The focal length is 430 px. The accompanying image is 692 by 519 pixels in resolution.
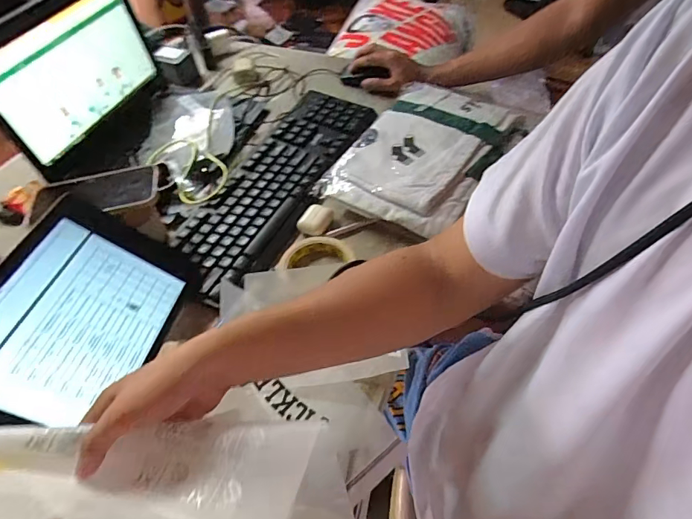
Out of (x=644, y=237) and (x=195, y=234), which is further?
(x=195, y=234)

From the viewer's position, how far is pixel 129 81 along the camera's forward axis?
0.785 meters

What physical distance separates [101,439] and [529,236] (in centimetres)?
33.0

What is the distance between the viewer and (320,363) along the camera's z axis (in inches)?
15.00

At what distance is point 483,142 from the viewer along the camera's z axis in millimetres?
610

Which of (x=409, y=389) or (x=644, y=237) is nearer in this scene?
(x=644, y=237)

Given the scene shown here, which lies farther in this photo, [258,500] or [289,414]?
[289,414]

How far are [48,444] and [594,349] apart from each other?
0.383 meters

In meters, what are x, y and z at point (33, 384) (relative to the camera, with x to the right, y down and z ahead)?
(-0.282, 0.113, 0.391)

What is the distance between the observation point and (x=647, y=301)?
0.706ft

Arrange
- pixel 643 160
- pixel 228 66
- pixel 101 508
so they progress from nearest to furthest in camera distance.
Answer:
1. pixel 643 160
2. pixel 101 508
3. pixel 228 66

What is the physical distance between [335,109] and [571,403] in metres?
0.624

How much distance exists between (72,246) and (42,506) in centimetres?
26.4

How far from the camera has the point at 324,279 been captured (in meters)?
0.532

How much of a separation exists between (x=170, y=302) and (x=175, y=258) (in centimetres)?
6.8

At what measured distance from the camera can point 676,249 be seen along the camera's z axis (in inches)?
8.02

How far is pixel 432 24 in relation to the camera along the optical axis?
1.134 meters

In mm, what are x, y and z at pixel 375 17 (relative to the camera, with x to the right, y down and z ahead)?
(81, -664, 1185)

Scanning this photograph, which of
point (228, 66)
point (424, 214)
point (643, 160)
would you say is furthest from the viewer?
point (228, 66)

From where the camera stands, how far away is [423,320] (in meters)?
0.379

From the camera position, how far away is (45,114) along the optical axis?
803mm

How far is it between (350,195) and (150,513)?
421 millimetres

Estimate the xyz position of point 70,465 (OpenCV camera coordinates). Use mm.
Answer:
(-203, 152, 319)
